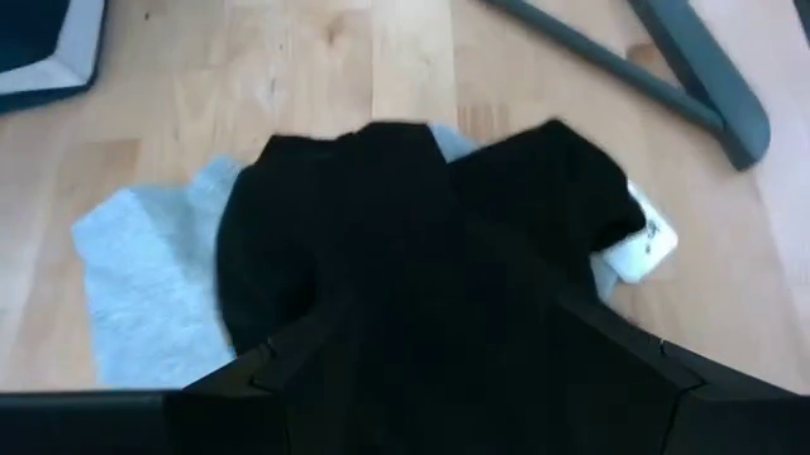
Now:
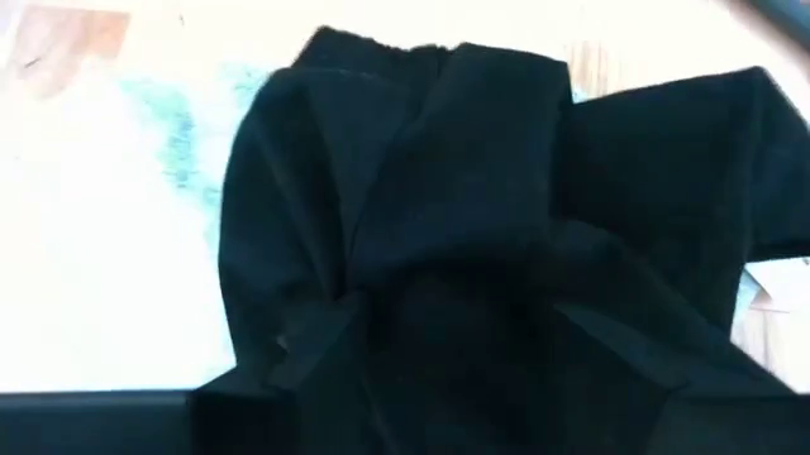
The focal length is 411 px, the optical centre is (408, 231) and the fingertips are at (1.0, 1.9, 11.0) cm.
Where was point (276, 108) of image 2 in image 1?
[246, 191]
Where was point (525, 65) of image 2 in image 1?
[407, 133]
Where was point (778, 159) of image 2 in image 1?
[585, 178]
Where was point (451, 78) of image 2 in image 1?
[357, 150]
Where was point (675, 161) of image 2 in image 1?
[520, 188]
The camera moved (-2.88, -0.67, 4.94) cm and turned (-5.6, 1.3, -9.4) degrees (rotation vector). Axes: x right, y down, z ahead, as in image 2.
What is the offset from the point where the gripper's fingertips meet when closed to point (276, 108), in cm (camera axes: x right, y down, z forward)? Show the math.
Match in image 1: (246, 191)
Lens distortion: small
With the camera's turn undone = (246, 191) rotated by (5.6, -1.3, 9.4) degrees = (244, 122)
Parallax in x = 244 - 276 = -32 px
Pixels from centre = 244 - 408 = -164 px
Depth = (focal length * move right - pixels from centre * move ahead) / parallax = (411 * (-2.88) - (-164) * 4.94) / (-32) = (-1183.68 - (-810.16)) / (-32) = -373.52 / (-32) = 11.7 cm
Right of the camera = (x - centre x) * depth / focal length = (276 - 408) * 11.7 / 411 = -3.8 cm
Down from the camera = (y - centre y) * depth / focal length = (108 - 231) * 11.7 / 411 = -3.5 cm
Offset = (right, down, depth) - fingertips = (-3.8, -3.5, 11.7) - (1.0, 1.9, 11.0) = (-4.8, -5.4, 0.7) cm
Would the fingertips close on that exact spot? no
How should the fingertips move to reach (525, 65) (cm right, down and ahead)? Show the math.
Match in image 1: (407, 133)
Lens distortion: small
With the camera's turn undone = (407, 133) rotated by (5.6, -1.3, 9.4) degrees = (417, 90)
Parallax in x = 417 - 525 = -108 px
Pixels from centre = 417 - 408 = 9 px
Depth = (focal length * move right - pixels from centre * move ahead) / parallax = (411 * (-2.88) - 9 * 4.94) / (-108) = (-1183.68 - 44.46) / (-108) = -1228.14 / (-108) = 11.4 cm
Right of the camera = (x - centre x) * depth / focal length = (525 - 408) * 11.4 / 411 = 3.2 cm
Down from the camera = (y - centre y) * depth / focal length = (65 - 231) * 11.4 / 411 = -4.6 cm
Offset = (right, down, depth) - fingertips = (3.2, -4.6, 11.4) - (1.0, 1.9, 11.0) = (2.2, -6.5, 0.4) cm
Would the fingertips close on that exact spot? no
